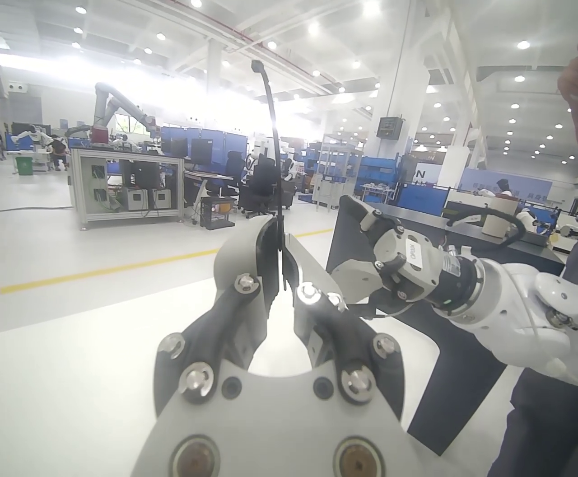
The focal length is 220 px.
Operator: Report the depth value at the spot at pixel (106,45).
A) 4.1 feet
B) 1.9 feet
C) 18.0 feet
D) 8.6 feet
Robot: C
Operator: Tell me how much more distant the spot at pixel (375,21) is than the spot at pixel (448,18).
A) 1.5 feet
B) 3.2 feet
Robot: B
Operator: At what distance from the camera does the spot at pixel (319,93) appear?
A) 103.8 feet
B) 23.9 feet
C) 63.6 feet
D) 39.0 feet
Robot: B
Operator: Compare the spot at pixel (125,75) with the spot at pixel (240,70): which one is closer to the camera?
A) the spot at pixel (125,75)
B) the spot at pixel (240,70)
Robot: A
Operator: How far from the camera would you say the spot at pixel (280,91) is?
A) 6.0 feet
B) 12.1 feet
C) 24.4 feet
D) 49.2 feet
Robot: C
